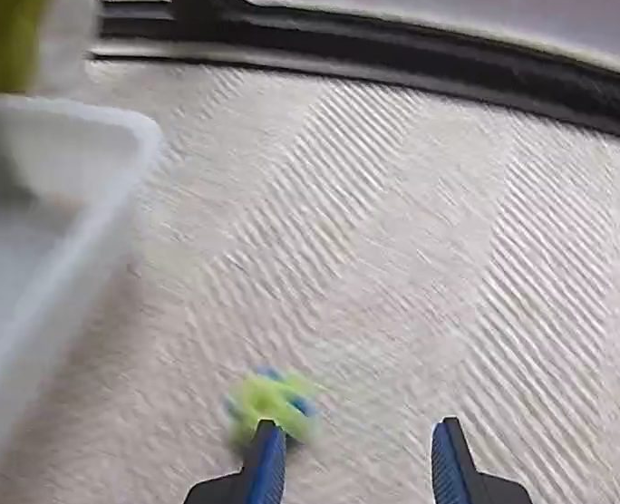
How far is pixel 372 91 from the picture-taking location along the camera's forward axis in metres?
0.431

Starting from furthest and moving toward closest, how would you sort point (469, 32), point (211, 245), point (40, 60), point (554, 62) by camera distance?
point (469, 32), point (554, 62), point (40, 60), point (211, 245)

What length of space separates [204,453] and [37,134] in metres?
0.238

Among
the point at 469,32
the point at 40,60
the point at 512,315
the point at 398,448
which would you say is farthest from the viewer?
the point at 469,32

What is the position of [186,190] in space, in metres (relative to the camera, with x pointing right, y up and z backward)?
(-0.084, 0.042, -0.369)

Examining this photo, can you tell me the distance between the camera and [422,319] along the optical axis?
0.929ft

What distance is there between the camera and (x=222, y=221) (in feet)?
1.134

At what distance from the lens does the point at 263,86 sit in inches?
17.74

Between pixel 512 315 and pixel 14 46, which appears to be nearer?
pixel 512 315

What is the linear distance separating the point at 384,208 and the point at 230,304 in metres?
0.112

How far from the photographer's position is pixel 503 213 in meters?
0.330

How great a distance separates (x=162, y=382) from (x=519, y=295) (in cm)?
19.5

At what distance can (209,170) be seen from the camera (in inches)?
15.00

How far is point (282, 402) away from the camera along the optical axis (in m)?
0.234

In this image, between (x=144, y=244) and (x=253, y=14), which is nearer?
(x=144, y=244)

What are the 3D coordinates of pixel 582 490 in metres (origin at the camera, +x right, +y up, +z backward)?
(0.122, -0.106, -0.212)

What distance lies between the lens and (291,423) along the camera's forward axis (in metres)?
0.234

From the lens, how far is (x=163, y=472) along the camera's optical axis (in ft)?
0.783

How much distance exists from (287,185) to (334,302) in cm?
10.0

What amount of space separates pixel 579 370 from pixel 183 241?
23.9cm

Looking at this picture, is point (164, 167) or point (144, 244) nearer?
point (144, 244)

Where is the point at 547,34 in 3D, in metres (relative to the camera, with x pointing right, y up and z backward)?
(0.194, 0.186, -0.410)

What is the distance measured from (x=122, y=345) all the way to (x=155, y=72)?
0.985 feet
